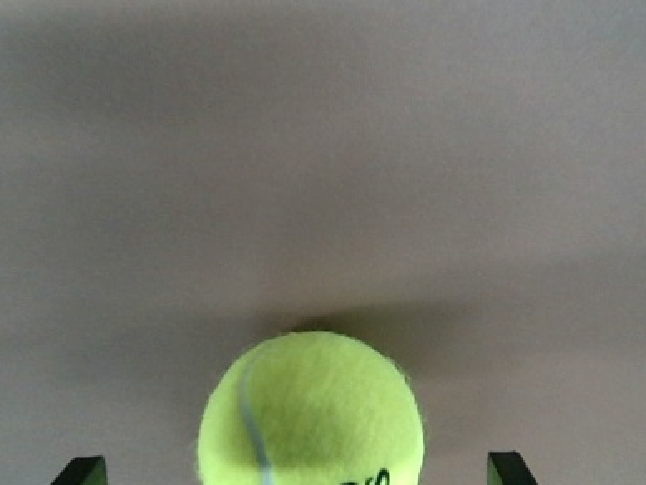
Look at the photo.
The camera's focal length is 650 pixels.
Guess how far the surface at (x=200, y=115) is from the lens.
roughly 187 mm
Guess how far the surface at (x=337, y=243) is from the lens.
roughly 203 mm
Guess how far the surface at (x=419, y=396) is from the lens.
roughly 227 mm
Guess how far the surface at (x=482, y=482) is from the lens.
roughly 243 mm
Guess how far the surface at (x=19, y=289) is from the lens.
roughly 212 mm
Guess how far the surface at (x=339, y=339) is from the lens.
roughly 189 mm
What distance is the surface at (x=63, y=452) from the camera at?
roughly 238 mm
